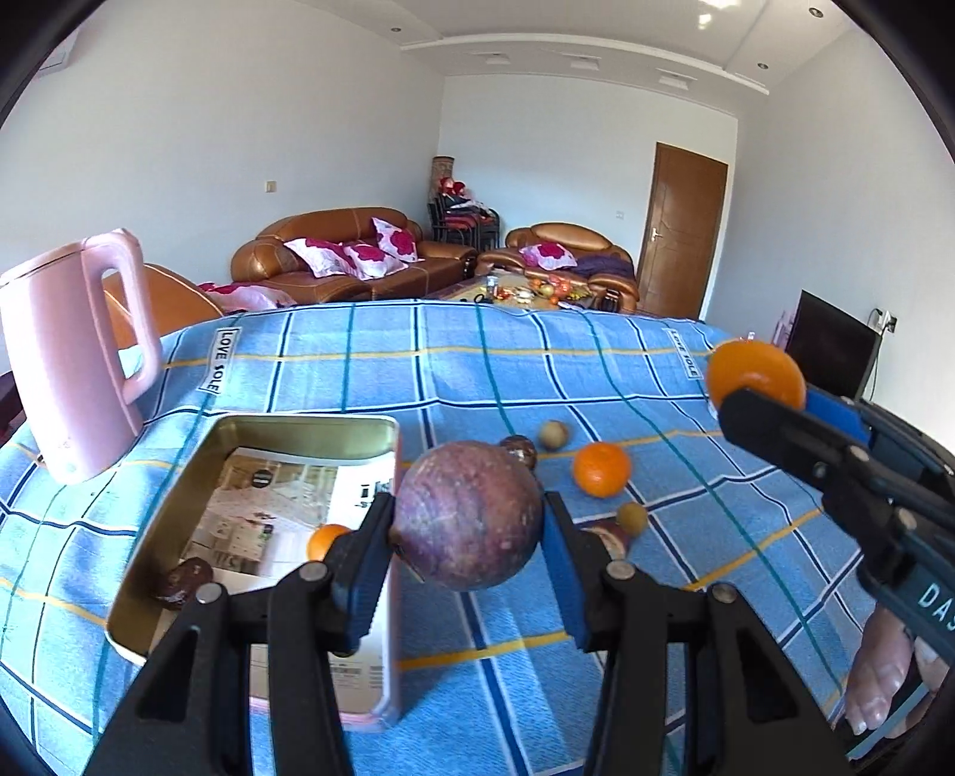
Left or right: which way does the small tan round fruit at 554,434 travel to reach the open tin at 179,508 in this shot? Left.
Imagine someone sliding the open tin at 179,508 over to the round purple-brown fruit at 469,517. Right or left, in the image? Right.
In the robot's view, is the round purple-brown fruit at 469,517 narrower than 3 centimetres? Nope.
